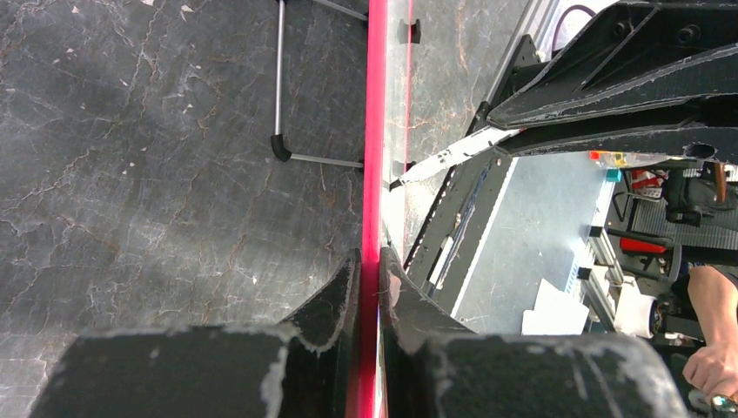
How far back from the lens is the spot at <26, 300>?
22.9 centimeters, roughly.
Looking at this photo, what's the depth of the spot at <592, 272>?
About 84.8 centimeters from the camera.
Of the spot at <647, 187> and the spot at <297, 237>, which has the smaller depth?
The closer one is the spot at <297, 237>.
Is the gap between the camera and the spot at <316, 179> smaller than 70 centimeters? Return a boolean.
True
What's the camera depth reading for the spot at <412, 80>?
About 45.6 centimeters from the camera.
